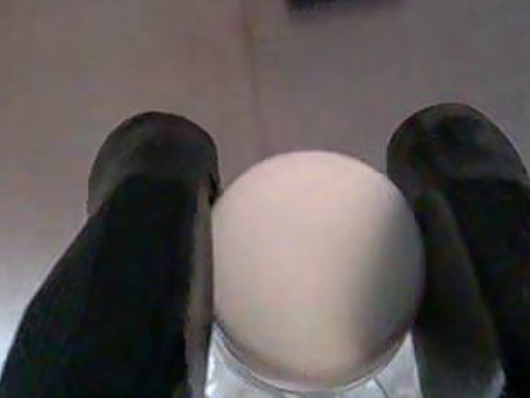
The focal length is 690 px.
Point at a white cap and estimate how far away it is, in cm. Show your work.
Pixel: (316, 238)
Edges: (318, 152), (318, 386)
Size in pixels = 386 − 152 = 234 px
Physical size ≈ 2.9 cm
Depth = focal length × physical size / size in pixels = 690 × 2.9 / 234 = 8.6 cm
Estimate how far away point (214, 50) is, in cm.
68.2
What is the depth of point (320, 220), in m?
0.081
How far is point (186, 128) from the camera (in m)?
0.092
